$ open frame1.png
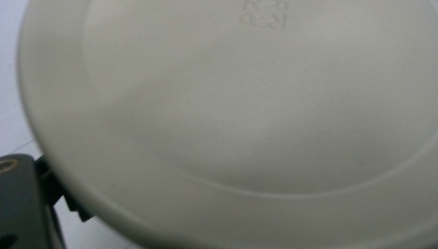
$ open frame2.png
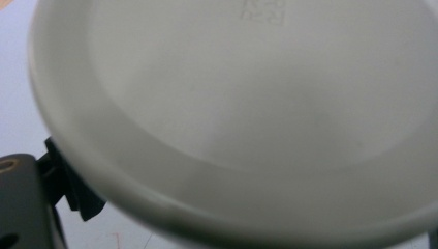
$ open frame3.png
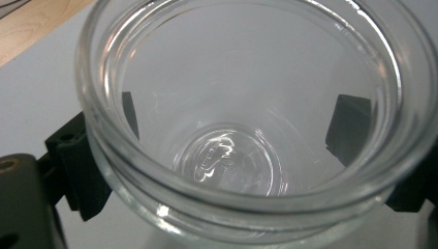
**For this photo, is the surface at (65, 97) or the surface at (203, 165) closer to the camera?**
surface at (203, 165)

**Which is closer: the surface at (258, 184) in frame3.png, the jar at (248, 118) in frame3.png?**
surface at (258, 184) in frame3.png

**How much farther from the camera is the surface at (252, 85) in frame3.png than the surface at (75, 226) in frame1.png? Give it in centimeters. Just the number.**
6.7

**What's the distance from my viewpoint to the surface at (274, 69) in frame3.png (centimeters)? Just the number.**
19.9

